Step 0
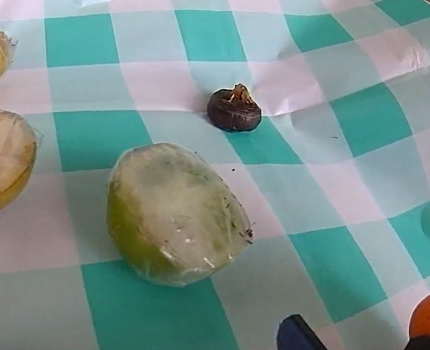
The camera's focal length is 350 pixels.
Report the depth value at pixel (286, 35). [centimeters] ~32.9 centimeters
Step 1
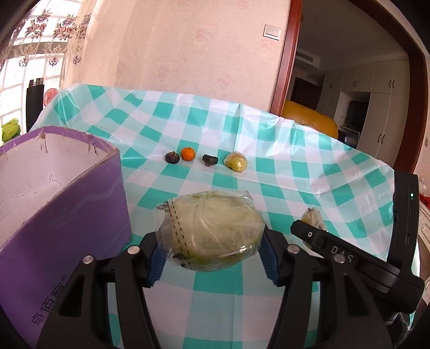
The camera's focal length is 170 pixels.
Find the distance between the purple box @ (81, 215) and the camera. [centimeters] ~9.5 centimeters
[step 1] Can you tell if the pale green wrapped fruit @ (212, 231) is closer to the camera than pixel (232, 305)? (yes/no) Yes
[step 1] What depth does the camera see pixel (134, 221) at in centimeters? ~21.7 centimeters
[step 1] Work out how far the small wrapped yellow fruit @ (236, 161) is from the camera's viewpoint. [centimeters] ~43.0 centimeters
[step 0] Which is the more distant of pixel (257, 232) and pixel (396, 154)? Pixel (396, 154)
